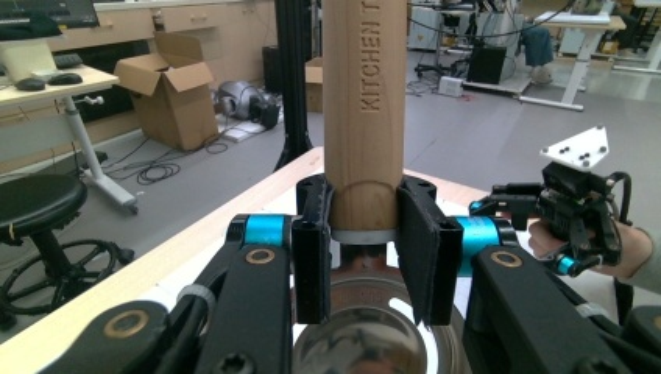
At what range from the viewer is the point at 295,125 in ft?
4.826

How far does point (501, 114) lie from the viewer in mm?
2827

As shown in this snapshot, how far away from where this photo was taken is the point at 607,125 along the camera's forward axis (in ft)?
8.594

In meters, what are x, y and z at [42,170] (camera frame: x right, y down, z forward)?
(-1.655, -0.095, 1.928)

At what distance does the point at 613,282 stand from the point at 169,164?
2.108m

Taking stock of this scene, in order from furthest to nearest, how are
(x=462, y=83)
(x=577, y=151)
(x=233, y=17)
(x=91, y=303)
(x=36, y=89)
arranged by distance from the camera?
(x=462, y=83), (x=233, y=17), (x=36, y=89), (x=91, y=303), (x=577, y=151)

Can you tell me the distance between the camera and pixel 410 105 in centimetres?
304.0

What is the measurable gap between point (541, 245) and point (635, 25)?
5324mm

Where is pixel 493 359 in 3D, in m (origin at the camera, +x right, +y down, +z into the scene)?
(0.032, 0.034, 0.066)

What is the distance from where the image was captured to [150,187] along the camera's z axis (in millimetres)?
1810

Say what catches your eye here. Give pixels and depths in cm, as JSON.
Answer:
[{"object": "handle", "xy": [364, 100], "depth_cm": 9.1}]

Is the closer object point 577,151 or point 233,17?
point 577,151

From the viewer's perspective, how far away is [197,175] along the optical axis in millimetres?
1930

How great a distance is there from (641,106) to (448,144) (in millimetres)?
2114

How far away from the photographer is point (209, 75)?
6.815 ft

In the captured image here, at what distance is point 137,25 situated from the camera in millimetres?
2267

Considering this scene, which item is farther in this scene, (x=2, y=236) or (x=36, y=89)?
(x=36, y=89)

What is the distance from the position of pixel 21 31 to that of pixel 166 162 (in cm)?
92.5
